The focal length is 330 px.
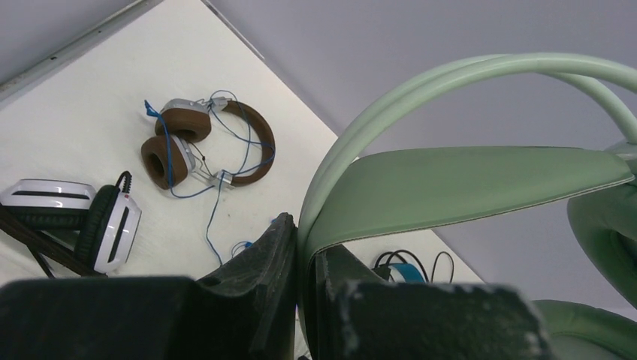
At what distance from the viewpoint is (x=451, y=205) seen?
0.106m

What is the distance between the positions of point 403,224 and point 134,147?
483mm

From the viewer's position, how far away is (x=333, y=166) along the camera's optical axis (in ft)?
0.364

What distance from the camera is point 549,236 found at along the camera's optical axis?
27.56 inches

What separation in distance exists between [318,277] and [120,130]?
1.630 feet

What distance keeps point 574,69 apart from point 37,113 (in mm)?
549

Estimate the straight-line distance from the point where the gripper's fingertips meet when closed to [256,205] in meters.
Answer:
0.437

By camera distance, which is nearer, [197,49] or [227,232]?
[227,232]

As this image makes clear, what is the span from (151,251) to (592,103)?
26.39 inches

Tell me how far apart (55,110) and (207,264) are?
0.971 ft

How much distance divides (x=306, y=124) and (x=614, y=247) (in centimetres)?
58.2

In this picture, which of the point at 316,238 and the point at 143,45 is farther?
the point at 143,45

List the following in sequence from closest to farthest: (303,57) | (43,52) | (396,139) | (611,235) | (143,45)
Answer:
1. (611,235)
2. (43,52)
3. (143,45)
4. (303,57)
5. (396,139)

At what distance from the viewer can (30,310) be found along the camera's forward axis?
3.2 centimetres

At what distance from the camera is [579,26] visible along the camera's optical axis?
1.330 ft

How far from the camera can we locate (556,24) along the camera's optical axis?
1.354 feet

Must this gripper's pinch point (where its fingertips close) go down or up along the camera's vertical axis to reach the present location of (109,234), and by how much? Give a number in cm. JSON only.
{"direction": "down", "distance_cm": 3.7}

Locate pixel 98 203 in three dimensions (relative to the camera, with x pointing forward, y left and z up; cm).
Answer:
(35.0, 23.7, -2.1)

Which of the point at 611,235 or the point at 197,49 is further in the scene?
the point at 197,49

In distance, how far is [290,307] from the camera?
9.6cm

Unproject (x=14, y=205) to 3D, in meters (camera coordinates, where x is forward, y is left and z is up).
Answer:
(0.317, 0.298, -0.021)

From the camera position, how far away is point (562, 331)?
7.24 inches

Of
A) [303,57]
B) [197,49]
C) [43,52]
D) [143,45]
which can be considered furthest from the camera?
[303,57]

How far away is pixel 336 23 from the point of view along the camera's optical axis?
1.785ft

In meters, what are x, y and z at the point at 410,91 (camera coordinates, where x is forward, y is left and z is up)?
(0.109, -0.032, 0.031)

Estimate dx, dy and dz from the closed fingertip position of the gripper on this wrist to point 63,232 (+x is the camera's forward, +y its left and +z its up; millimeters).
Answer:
(190, 262, -34)

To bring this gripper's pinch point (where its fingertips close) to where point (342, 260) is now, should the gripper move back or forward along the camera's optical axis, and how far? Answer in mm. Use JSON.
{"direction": "back", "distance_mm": 60}
